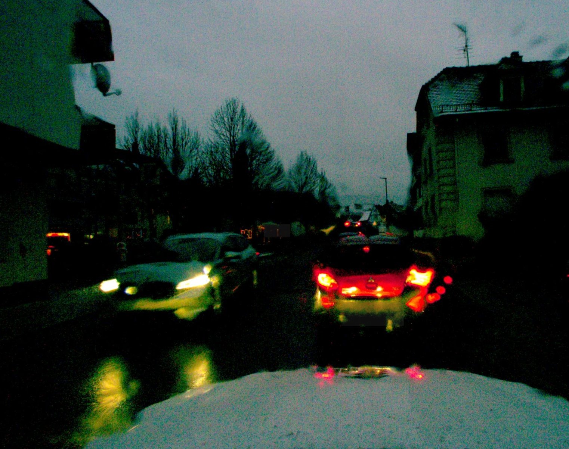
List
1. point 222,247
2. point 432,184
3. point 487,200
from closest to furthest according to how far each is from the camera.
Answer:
point 222,247
point 487,200
point 432,184

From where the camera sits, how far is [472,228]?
15.2 metres

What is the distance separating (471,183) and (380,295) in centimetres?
1303

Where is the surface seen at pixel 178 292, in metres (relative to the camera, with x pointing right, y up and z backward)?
(-1.78, -1.19, -6.79)

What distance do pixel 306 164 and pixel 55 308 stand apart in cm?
4065

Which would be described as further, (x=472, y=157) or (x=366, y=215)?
(x=366, y=215)

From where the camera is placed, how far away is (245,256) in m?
8.80

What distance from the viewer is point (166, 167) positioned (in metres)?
13.8

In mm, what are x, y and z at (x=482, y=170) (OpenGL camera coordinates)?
(8970, 2438, -15097)

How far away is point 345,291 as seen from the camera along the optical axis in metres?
4.91

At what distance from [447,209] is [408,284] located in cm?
1231

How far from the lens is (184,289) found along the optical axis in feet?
22.2

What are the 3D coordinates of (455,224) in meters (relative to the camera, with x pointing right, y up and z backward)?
(7.78, -0.01, -15.38)

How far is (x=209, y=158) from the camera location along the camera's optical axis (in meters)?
26.9

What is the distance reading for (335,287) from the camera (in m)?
4.98

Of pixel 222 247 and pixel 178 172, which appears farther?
pixel 178 172

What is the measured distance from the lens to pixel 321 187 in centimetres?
4660

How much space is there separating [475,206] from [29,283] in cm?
1559

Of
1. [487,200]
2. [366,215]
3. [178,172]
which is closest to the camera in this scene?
[178,172]

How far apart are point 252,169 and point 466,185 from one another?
21969mm

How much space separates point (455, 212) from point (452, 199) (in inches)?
24.2

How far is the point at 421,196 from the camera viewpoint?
25.1 meters
